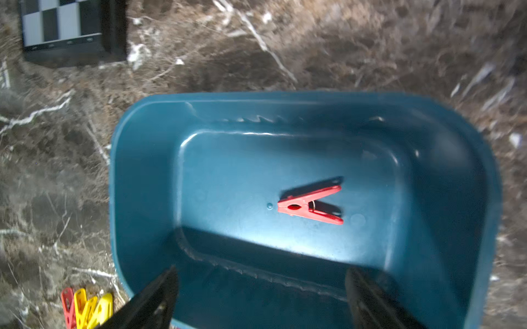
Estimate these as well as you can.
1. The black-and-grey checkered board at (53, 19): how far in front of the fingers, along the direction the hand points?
7.6 in
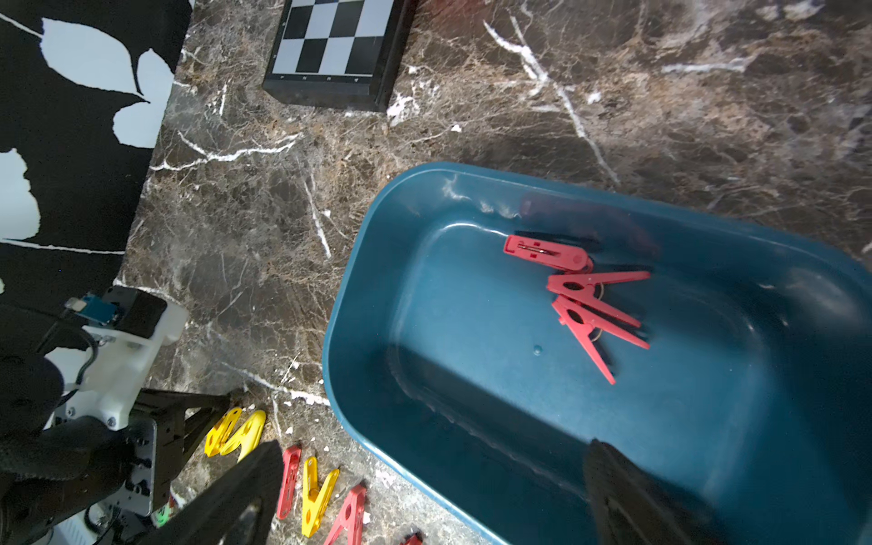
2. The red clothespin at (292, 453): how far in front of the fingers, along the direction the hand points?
4.6 in
